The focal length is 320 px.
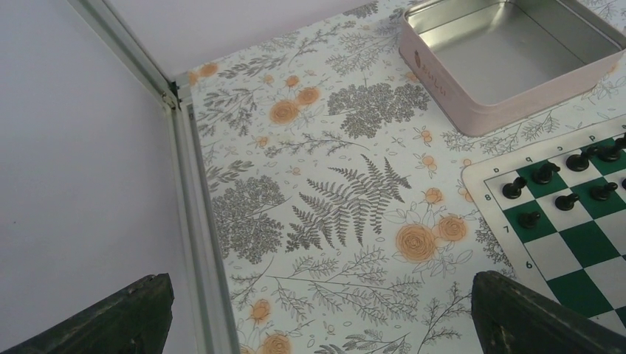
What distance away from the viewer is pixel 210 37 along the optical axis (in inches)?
19.29

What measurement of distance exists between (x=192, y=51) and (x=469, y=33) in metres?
0.41

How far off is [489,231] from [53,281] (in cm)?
37.4

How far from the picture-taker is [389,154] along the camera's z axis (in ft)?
1.25

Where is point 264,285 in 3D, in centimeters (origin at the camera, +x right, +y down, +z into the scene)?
(-5.2, 11.5, 33.4)

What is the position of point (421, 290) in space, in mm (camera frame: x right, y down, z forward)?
(103, 111, 308)

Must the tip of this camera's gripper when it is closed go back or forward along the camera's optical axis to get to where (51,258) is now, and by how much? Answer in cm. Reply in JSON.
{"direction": "forward", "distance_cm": 12.9}

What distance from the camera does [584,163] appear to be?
329 millimetres

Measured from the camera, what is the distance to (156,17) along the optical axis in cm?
44.1

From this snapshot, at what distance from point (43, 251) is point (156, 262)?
0.13m

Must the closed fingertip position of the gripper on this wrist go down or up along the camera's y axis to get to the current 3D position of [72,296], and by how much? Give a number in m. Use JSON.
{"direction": "down", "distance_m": 0.052}

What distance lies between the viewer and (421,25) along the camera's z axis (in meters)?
0.44

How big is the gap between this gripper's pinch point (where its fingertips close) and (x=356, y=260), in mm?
245

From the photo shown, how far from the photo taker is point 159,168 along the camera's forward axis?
1.432 feet

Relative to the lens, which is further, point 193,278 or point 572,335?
point 193,278

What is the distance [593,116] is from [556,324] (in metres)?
0.42

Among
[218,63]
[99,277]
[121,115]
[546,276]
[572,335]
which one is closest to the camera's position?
[572,335]

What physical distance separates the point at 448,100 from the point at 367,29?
18.8cm

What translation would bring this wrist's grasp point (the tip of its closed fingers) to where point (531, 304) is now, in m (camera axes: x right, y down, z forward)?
(0.045, -0.006, -0.026)

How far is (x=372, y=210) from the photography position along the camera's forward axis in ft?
1.16

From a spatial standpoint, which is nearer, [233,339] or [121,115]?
[233,339]

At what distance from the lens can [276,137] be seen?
0.42 m

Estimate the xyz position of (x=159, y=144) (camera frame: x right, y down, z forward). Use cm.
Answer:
(-22.7, -4.7, 46.5)

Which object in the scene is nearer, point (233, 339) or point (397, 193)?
point (233, 339)

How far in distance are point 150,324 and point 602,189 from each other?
40.8 centimetres

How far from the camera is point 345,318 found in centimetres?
30.8

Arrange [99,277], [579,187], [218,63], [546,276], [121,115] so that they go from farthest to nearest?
[218,63], [121,115], [579,187], [546,276], [99,277]
